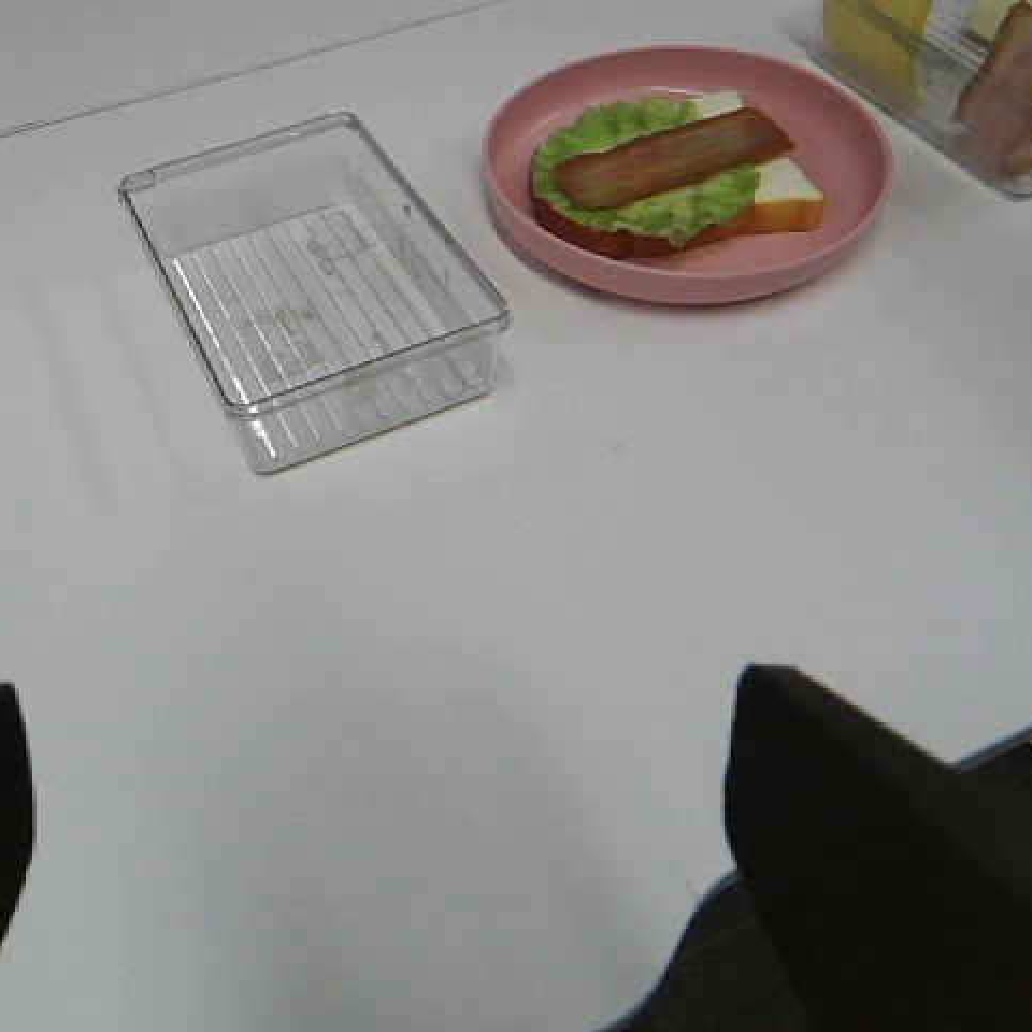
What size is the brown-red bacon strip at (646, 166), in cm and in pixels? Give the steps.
True size ~ 12.3 cm
Endpoints: (564, 190), (779, 128)
Size in pixels = sqrt((779 - 564)**2 + (190 - 128)**2) = 224 px
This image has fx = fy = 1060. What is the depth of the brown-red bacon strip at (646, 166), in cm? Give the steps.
Distance from the camera = focal length * true size / size in pixels = 1060 * 12.3 / 224 = 58.2 cm
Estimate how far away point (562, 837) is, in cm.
36.1
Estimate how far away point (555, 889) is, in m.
0.350
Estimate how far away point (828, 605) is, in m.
0.414
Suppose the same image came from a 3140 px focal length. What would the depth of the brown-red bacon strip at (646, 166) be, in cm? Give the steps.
Distance from the camera = focal length * true size / size in pixels = 3140 * 12.3 / 224 = 172.4 cm
